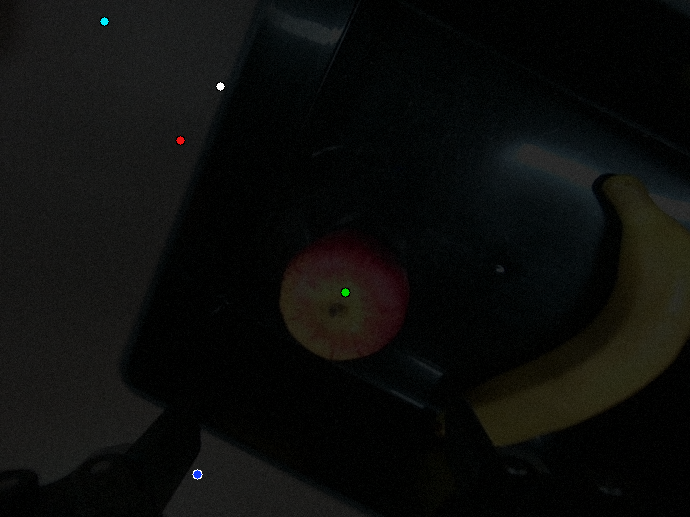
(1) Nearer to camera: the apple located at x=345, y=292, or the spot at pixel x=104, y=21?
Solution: the apple located at x=345, y=292
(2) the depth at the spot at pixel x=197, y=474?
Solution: approx. 13.4 inches
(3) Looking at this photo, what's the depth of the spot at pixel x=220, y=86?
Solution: approx. 10.3 inches
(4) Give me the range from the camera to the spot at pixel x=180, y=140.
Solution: approx. 10.7 inches
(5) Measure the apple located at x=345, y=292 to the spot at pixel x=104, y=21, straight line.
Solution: approx. 9.1 inches
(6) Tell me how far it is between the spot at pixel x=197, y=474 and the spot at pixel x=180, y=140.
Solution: approx. 10.3 inches
